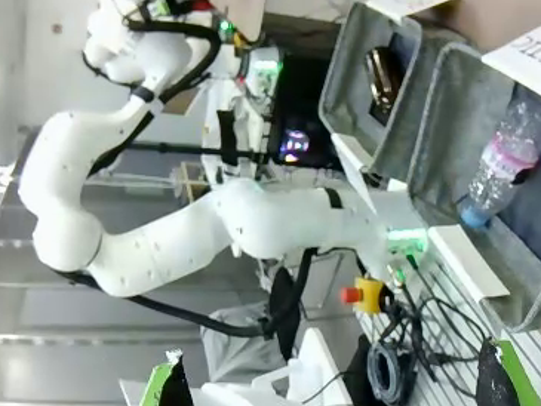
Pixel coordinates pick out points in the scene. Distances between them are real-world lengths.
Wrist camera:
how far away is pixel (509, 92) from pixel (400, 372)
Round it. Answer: 65 centimetres
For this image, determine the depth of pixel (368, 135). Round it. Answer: 93 centimetres
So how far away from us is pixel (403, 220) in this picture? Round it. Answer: 98 centimetres
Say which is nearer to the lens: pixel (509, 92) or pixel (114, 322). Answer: Pixel (509, 92)
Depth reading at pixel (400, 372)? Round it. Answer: 104 centimetres
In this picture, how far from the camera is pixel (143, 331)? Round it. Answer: 369 centimetres
